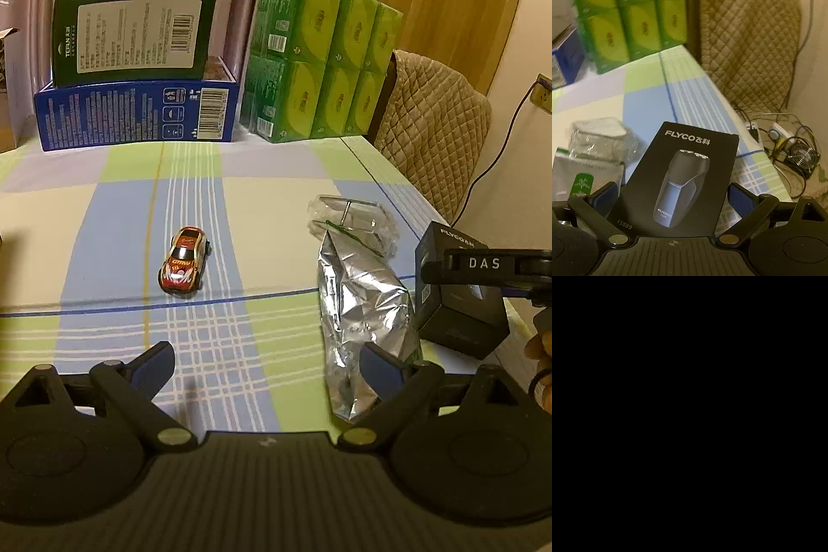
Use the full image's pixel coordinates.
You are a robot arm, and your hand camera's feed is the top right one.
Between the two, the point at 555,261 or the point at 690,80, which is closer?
the point at 555,261

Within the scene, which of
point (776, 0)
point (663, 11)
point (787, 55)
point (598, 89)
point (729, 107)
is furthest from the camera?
point (787, 55)

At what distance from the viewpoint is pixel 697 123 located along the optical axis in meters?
0.253

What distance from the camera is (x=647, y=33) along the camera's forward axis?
367 millimetres

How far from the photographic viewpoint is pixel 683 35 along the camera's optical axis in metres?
0.426

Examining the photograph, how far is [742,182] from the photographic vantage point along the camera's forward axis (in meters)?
0.194

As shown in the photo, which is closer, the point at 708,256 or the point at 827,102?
the point at 708,256

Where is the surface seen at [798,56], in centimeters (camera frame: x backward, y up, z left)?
(-60.2, 31.5, -43.2)

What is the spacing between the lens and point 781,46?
0.555 m

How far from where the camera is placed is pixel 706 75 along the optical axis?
334 millimetres

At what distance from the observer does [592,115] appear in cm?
27.1

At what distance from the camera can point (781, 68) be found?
0.613 meters

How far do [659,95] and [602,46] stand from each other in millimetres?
176

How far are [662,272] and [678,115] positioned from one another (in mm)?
231

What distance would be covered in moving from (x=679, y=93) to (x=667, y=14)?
8.72 inches

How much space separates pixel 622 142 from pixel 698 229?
12.5 cm

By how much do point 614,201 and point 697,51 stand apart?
0.506 m

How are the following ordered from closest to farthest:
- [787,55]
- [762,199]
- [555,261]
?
[555,261] < [762,199] < [787,55]

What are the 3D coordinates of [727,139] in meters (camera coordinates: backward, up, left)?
(-0.151, -0.001, -0.030)

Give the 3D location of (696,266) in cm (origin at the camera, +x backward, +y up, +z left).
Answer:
(-4.5, -3.7, -0.3)

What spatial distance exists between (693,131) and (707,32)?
428mm

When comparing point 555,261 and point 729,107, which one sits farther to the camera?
point 729,107

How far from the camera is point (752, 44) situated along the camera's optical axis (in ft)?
1.748
